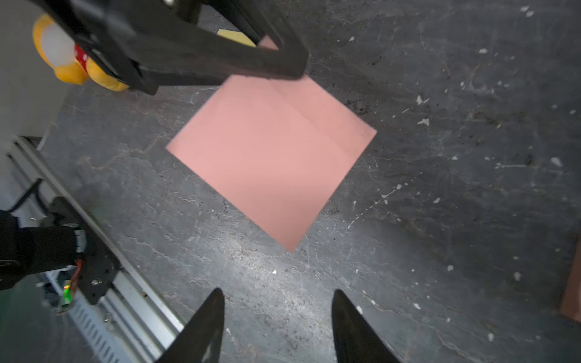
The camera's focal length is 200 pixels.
Question: Is the spot at x=118, y=176 nearer the camera than the pink page @ x=273, y=157 is?
Answer: no

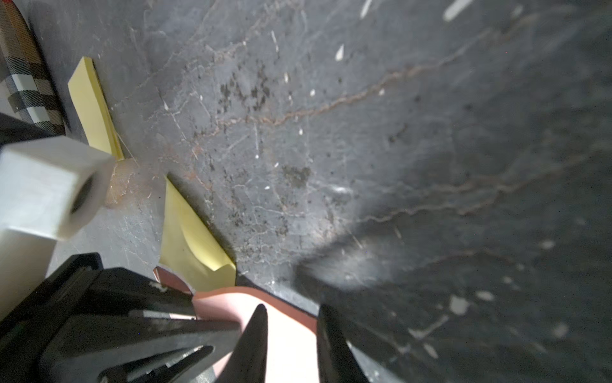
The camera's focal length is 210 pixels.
Question: Is the spot at x=460, y=364 nearer the camera than the curled yellow page @ x=195, y=245 is?
Answer: yes

